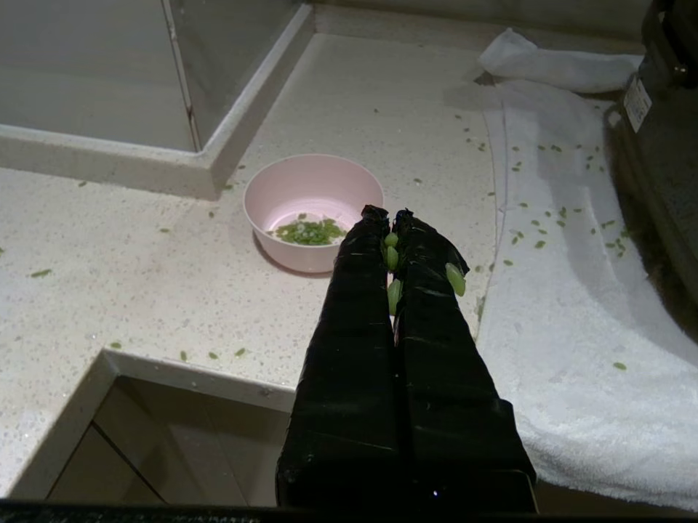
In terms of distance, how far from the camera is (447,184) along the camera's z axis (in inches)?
19.10

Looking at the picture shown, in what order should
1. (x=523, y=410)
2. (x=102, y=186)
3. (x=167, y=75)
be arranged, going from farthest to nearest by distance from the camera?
(x=102, y=186), (x=167, y=75), (x=523, y=410)

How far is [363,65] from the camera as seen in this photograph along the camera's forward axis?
2.133ft

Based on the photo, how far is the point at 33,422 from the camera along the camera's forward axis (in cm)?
30.1

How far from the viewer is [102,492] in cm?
40.6

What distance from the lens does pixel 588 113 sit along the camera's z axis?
0.575 meters

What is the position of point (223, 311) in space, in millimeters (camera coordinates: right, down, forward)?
(-98, 40, 367)

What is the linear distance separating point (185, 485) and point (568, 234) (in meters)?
0.529

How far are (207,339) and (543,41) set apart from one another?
61.0cm

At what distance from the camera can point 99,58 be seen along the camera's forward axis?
14.88 inches

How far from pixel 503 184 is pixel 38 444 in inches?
17.68

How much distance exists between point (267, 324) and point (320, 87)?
367 millimetres

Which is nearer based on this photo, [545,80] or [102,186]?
[102,186]

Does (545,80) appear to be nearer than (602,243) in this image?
No

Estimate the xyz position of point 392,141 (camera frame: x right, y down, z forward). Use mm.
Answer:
(48, -135, 532)

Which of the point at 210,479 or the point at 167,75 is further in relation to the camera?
the point at 210,479

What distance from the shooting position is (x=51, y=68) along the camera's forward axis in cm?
39.2

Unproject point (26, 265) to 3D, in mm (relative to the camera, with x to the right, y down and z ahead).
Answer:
(-270, 3, 387)

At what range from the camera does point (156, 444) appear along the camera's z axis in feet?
1.593

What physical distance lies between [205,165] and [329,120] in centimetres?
18.6

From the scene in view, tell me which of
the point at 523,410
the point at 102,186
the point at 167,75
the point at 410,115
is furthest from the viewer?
the point at 410,115

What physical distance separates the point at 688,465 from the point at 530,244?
0.200 meters

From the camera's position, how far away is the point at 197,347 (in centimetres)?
34.5
